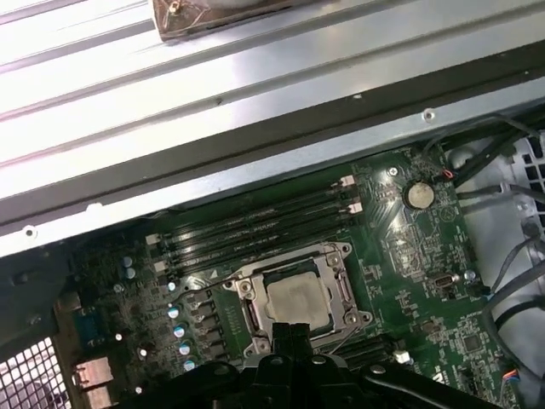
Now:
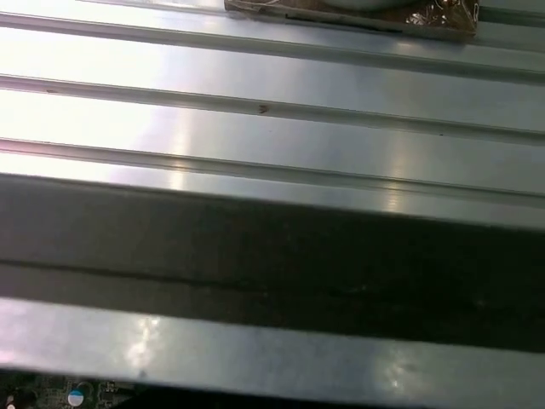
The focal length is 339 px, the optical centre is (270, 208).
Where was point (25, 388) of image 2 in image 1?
[145, 340]
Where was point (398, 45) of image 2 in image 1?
[296, 15]
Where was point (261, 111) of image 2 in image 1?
[218, 102]
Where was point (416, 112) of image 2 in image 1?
[327, 58]
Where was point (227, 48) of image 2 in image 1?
[178, 67]
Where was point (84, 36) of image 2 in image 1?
[75, 100]
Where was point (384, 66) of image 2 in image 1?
[291, 34]
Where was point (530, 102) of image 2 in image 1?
[403, 18]
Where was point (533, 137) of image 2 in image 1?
[415, 42]
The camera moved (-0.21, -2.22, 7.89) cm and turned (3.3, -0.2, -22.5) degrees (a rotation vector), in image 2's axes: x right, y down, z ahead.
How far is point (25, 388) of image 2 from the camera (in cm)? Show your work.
In image 1: (145, 340)
Lens distortion: small
Corrected for the turn = (145, 340) rotated by (-3.3, 0.2, 22.5) degrees = (98, 303)
Shift in y = 303 - 388 = -85 px
Pixels from centre = 303 - 208 = 95 px
Depth = (focal length * move down - pixels from centre * move ahead) / shift = (339 * (-2.22) - 95 * 7.89) / (-85) = (-752.58 - 749.55) / (-85) = -1502.13 / (-85) = 17.7 cm
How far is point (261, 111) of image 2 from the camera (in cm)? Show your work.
In image 1: (218, 102)
Lens distortion: small
Corrected for the turn = (218, 102) rotated by (-3.3, 0.2, 22.5) degrees = (260, 111)
Shift in x = 260 - 261 = -1 px, too small to triangulate
Depth ~ 21.6 cm
